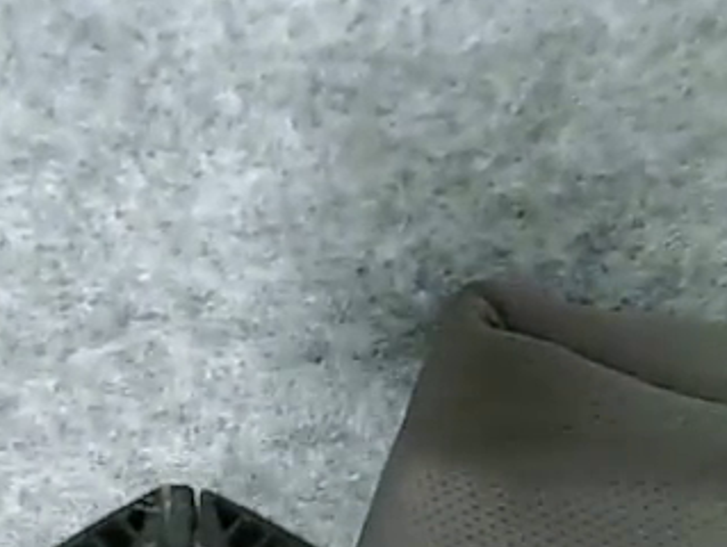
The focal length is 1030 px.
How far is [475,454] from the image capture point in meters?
0.140

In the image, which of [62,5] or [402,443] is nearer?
[62,5]

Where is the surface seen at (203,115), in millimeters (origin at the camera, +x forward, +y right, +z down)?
(124, -19, -19)

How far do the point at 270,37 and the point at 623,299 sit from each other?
5.7 cm

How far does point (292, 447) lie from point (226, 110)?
5.0cm

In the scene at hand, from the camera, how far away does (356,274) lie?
0.443 feet

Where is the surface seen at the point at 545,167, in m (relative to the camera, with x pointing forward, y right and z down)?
(0.131, 0.022, -0.013)

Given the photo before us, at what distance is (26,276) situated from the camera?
0.130m

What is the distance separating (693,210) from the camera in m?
0.135

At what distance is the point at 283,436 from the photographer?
146 mm

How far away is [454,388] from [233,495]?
0.122 ft

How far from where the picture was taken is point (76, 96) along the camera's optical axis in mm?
121

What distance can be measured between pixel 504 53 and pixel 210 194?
1.50 inches

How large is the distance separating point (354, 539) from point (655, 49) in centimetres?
7.8

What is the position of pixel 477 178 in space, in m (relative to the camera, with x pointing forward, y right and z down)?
(0.131, 0.014, -0.011)

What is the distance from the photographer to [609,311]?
14.0 cm

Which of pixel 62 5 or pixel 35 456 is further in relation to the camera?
pixel 35 456

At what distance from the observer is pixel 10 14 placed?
11.6 cm

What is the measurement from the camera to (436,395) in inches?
5.46

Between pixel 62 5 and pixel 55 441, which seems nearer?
pixel 62 5

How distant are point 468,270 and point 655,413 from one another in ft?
0.102
